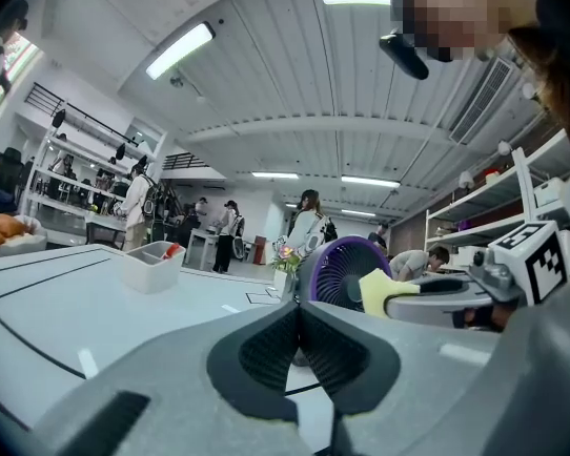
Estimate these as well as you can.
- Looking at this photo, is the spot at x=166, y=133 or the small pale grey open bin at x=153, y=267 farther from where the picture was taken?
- My answer is the spot at x=166, y=133.
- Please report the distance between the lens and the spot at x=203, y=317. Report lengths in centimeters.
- The camera is 25.6 centimeters from the spot at x=203, y=317.
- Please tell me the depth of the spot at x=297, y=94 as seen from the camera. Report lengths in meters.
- Roughly 1.790 meters from the viewpoint.
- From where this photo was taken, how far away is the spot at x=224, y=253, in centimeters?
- About 336.9 centimeters.
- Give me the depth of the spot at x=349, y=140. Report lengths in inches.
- Approximately 97.3 inches.
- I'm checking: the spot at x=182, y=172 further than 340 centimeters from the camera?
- Yes.
